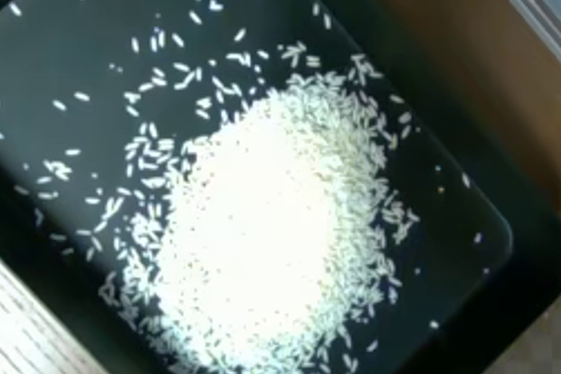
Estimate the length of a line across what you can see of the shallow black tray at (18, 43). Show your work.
Physical size ≈ 20.2 cm
Edges: (64, 321), (388, 13)
Size in the image = √((388 − 64)² + (321 − 13)²) = 447 px
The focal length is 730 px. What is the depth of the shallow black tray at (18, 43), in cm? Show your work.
Distance from the camera = focal length × physical size / size in the image = 730 × 20.2 / 447 = 33.0 cm
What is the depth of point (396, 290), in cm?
35.0
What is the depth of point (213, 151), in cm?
33.7
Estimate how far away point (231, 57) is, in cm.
33.9
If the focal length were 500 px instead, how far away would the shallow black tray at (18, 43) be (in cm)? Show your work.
Distance from the camera = focal length × physical size / size in the image = 500 × 20.2 / 447 = 22.6 cm
